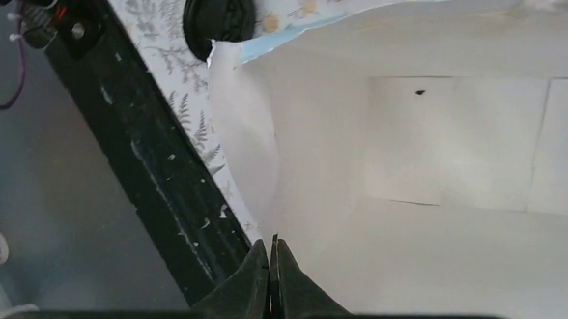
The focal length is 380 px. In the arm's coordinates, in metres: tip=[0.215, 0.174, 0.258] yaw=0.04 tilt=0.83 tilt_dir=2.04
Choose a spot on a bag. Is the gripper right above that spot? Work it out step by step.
Bag: at (430, 155)
Where the gripper would land: (374, 188)
Gap right in the picture ≈ 0.046 m
Gap up in the picture ≈ 0.031 m
Picture right, in the arm's axes = (cos(yaw), sin(yaw)) = (cos(0.04), sin(0.04)) = (0.999, 0.040)
Picture up, in the arm's axes = (-sin(yaw), cos(yaw)) = (-0.040, 0.999)
Move = gap right * picture right + gap up * picture up = 0.046 * (0.999, 0.040) + 0.031 * (-0.040, 0.999) = (0.045, 0.033) m
New position = tip + move = (0.215, 0.174) + (0.045, 0.033) = (0.260, 0.207) m
Length of the move = sqrt(0.045^2 + 0.033^2) = 0.056 m
Lined up (within 0.02 m)? 0.056 >= 0.02, so no
